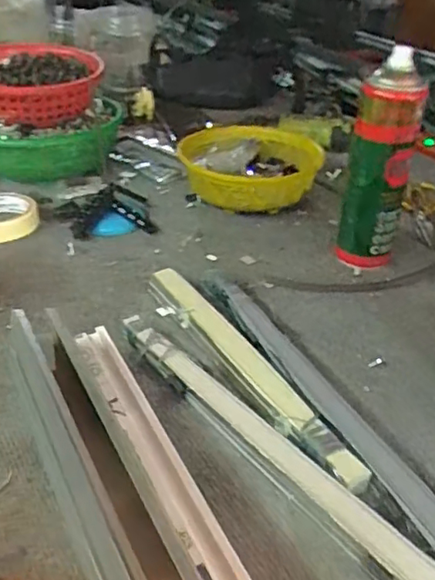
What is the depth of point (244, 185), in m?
0.772
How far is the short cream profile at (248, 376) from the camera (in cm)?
52.3
